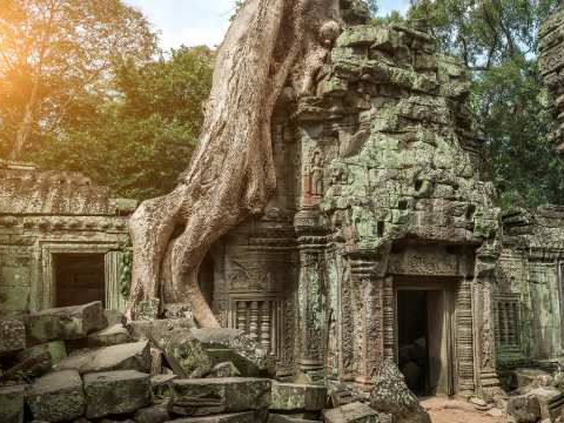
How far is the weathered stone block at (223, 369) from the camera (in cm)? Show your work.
Edge pixels: (210, 373), (240, 372)
Real span ≈ 28.7 cm
Span in the image = sqrt((240 - 210)^2 + (373 - 372)^2) = 30 px
Focal length ≈ 550 px
Depth = focal length * real span / span in the image = 550 * 28.7 / 30 = 526.2 cm
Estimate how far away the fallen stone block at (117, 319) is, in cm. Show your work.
Edge pixels: (105, 317), (126, 317)
Real span ≈ 25.2 cm
Span in the image = 126 - 105 = 21 px
Depth = focal length * real span / span in the image = 550 * 25.2 / 21 = 660.0 cm
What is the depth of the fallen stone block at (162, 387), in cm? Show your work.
Edge pixels: (151, 378), (176, 378)
Real span ≈ 22.6 cm
Span in the image = 176 - 151 = 25 px
Depth = focal length * real span / span in the image = 550 * 22.6 / 25 = 497.2 cm
